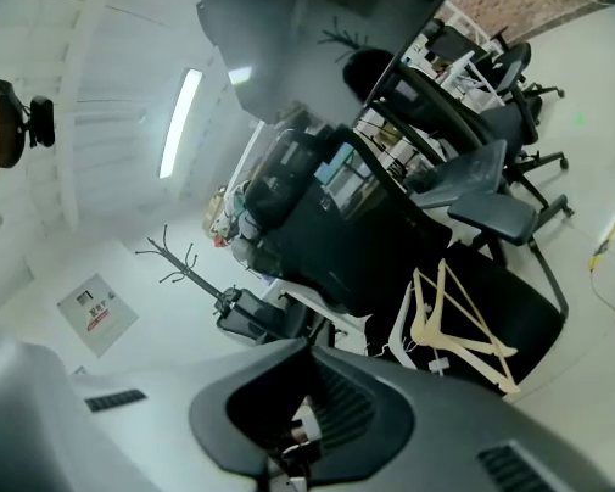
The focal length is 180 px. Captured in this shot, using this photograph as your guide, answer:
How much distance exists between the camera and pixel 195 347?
1.30 metres

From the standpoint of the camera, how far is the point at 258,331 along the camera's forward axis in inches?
64.96

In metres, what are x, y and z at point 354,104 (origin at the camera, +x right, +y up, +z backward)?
(0.161, 0.475, -0.518)

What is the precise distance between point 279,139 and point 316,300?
929 millimetres

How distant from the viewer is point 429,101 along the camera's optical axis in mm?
459

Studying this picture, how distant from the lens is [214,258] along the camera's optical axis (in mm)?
2318

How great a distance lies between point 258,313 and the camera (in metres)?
1.80

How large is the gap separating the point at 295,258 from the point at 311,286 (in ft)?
1.34

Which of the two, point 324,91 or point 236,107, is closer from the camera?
point 324,91

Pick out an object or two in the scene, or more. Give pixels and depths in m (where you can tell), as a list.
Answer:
- black coat rack [183, 266]: 1.105 m
- wooden hanger [458, 319]

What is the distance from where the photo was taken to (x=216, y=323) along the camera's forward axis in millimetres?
1575

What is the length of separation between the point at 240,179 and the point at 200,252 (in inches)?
43.04

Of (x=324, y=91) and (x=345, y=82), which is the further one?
(x=324, y=91)

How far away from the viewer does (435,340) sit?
1.270ft

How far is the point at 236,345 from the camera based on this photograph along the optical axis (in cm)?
155.5

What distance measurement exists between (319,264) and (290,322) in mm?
1157

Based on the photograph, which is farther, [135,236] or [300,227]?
[135,236]

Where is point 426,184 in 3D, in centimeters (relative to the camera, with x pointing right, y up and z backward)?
(47.8, 24.5, -64.5)
